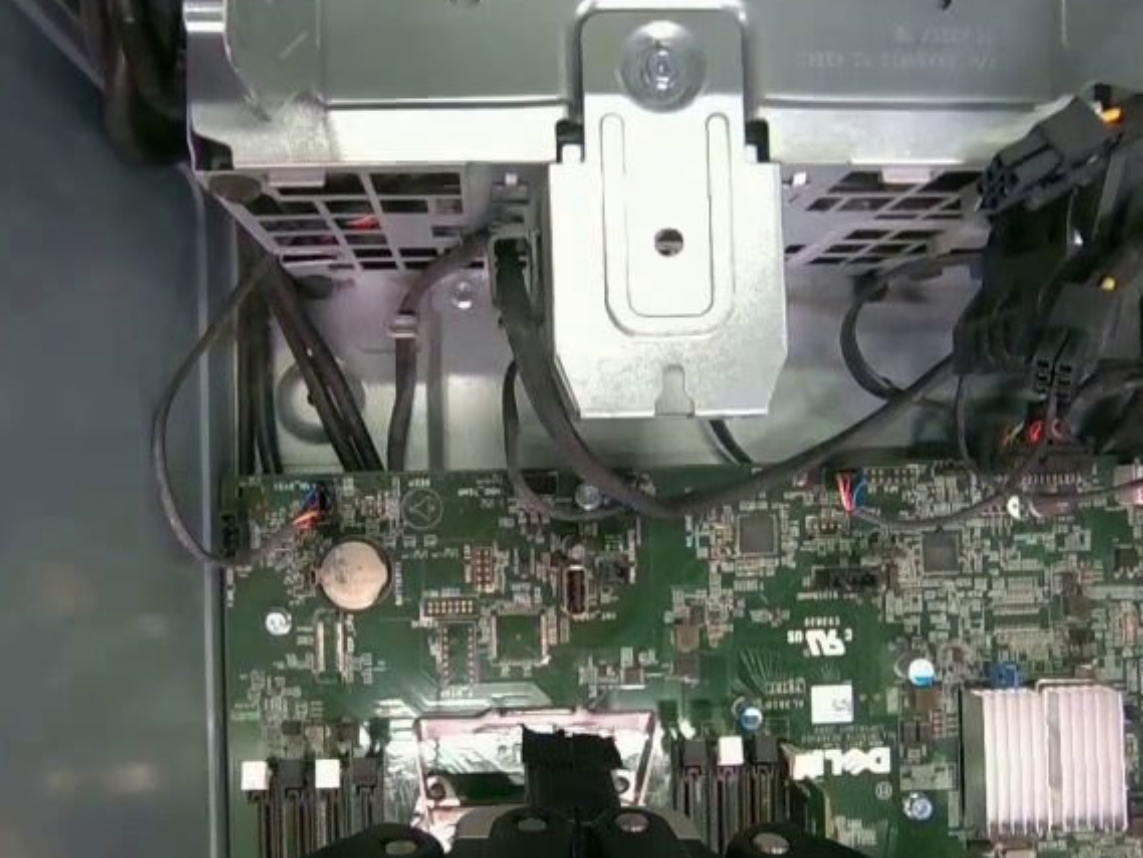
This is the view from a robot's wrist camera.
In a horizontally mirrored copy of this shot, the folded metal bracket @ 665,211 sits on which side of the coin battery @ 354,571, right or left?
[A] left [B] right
[A]
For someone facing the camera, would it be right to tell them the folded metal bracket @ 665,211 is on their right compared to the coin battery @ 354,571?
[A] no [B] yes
[A]
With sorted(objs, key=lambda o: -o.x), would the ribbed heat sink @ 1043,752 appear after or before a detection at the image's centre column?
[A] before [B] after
[A]
